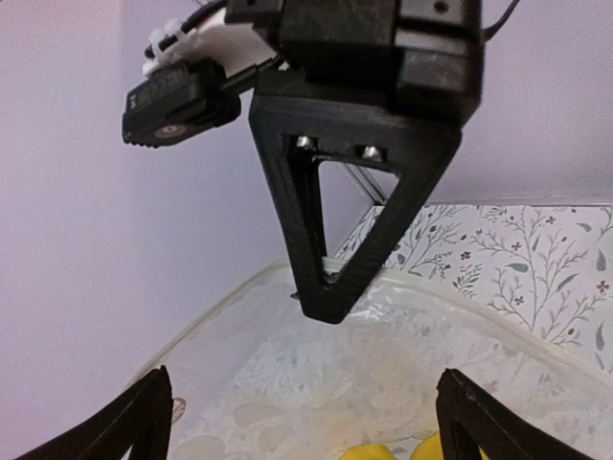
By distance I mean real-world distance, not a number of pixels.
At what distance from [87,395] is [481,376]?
0.671 m

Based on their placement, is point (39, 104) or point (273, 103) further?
point (39, 104)

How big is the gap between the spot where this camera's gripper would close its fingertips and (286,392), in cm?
44.2

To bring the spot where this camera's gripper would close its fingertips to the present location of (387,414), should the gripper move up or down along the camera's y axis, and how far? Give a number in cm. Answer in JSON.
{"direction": "down", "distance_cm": 17.1}

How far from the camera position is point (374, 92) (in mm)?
86

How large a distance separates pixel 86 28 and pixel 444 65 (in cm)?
71.5

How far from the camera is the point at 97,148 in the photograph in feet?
1.655

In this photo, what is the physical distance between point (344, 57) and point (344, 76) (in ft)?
0.033

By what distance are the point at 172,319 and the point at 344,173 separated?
48.6 cm

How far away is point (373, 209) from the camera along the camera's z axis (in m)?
0.727

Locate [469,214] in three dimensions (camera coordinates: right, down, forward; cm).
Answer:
(27.0, -1.9, 48.6)

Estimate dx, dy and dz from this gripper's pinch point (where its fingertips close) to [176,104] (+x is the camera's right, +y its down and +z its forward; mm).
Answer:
(-50, -99, 23)

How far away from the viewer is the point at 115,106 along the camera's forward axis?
1.693ft

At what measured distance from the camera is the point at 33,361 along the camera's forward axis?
0.440 metres

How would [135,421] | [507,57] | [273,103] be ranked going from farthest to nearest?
[507,57]
[273,103]
[135,421]

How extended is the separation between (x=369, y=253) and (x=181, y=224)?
536 mm

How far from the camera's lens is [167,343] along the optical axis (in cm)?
56.7

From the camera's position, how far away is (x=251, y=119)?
0.329 feet

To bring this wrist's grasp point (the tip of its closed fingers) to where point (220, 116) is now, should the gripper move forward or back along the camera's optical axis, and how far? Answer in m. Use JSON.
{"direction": "forward", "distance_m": 0.035}

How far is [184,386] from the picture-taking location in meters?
0.580

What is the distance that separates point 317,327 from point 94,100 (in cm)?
58.9

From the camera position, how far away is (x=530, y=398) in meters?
0.231

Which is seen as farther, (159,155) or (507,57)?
(159,155)

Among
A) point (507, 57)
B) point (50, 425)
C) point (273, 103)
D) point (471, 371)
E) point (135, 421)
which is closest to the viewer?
point (135, 421)

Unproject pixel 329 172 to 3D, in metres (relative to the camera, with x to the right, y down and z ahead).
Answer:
(0.056, -0.118, 0.724)

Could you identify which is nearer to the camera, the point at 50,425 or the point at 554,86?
the point at 554,86

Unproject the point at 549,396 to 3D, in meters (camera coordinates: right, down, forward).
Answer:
(0.230, 0.159, 0.217)
